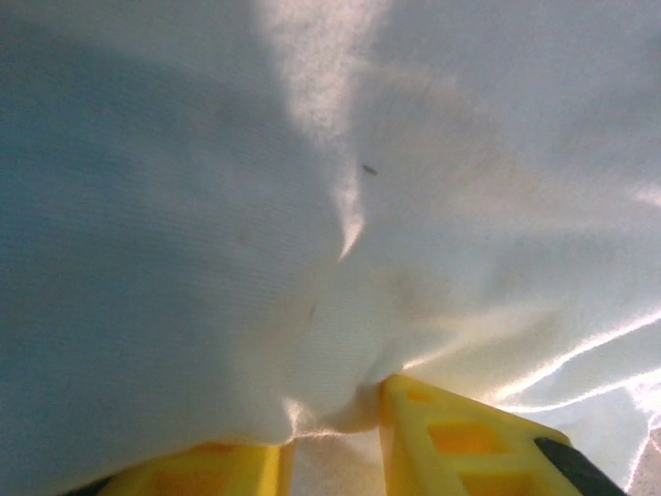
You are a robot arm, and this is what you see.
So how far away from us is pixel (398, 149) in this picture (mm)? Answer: 69 mm
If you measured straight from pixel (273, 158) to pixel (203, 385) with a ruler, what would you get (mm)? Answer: 36 mm
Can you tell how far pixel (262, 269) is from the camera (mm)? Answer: 63 mm
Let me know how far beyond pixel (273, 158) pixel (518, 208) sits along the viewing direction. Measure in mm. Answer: 23 mm
